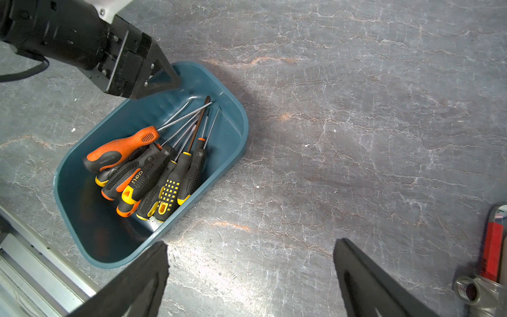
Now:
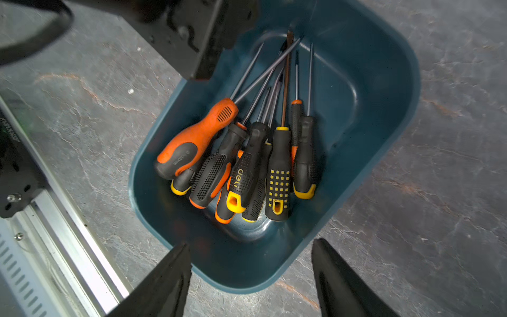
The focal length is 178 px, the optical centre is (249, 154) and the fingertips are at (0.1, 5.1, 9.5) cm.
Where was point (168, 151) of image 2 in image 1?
[97, 153]
